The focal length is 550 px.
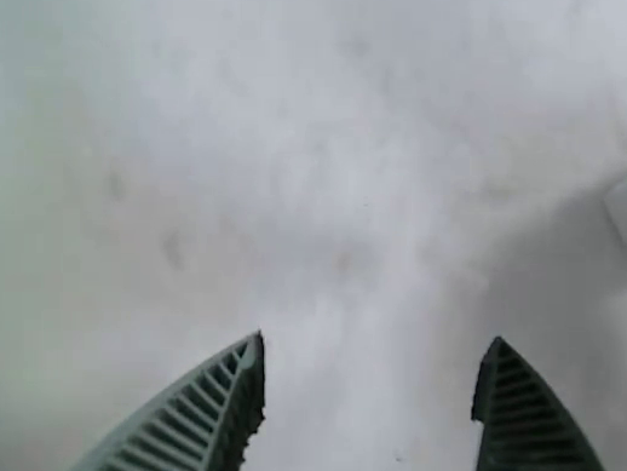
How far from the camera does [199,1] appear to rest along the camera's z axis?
0.541 ft

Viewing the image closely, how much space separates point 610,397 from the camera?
15.6cm

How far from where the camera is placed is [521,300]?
158mm

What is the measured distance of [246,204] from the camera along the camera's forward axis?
0.535ft

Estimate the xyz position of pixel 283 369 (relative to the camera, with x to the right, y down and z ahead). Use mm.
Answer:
(-9, 40, 161)

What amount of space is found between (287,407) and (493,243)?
7.7 cm

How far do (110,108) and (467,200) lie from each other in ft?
0.361

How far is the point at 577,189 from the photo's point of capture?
0.517ft

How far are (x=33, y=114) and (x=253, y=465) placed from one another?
0.414 feet

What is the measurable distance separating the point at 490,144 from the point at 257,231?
0.072 meters

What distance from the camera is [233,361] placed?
11.0cm

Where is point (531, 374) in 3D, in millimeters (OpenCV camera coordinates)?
(41, 26, 105)

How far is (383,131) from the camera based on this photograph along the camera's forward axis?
0.161m

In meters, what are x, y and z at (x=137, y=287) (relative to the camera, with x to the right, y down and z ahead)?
(-0.054, 0.016, 0.164)

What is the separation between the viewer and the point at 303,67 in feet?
0.534

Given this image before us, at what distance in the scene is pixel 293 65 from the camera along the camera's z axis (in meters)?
0.163

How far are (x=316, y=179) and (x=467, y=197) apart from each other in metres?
0.044

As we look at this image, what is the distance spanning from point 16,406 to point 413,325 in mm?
124
